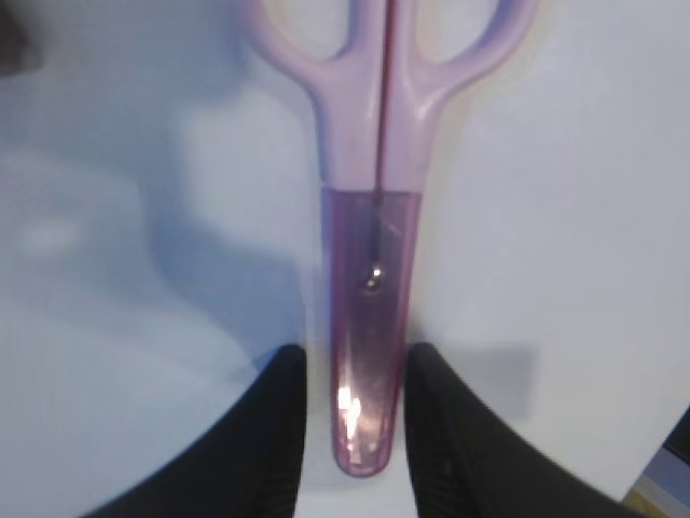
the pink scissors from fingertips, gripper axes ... right by 0.00 meters; up by 0.06 meters; back by 0.00 meters
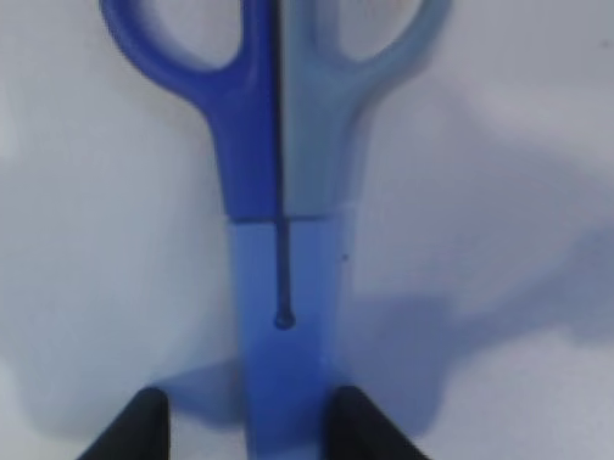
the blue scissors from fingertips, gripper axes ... right by 0.00 meters; up by 0.06 meters; back by 0.00 meters
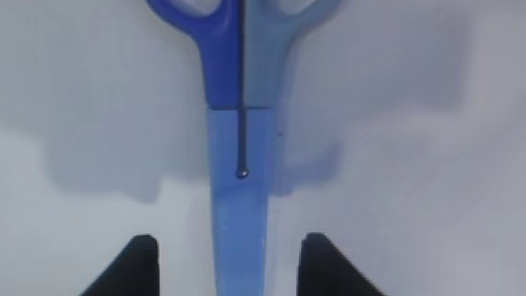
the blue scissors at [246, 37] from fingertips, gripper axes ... right by 0.00 meters; up by 0.05 meters; forward by 0.03 meters
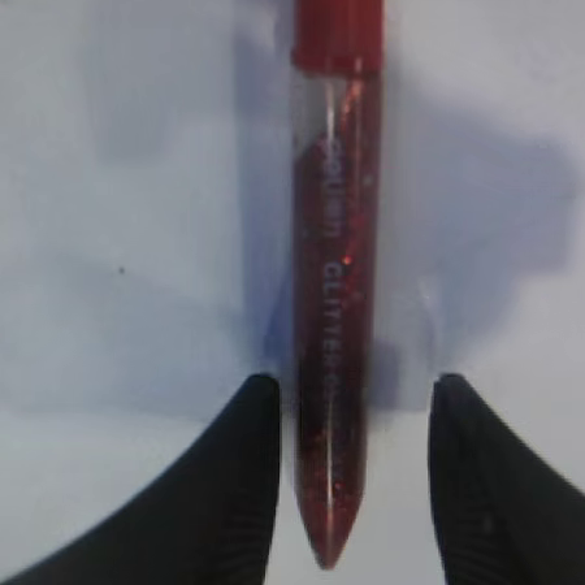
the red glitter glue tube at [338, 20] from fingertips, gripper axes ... left by 0.00 meters; up by 0.07 meters; back by 0.01 meters
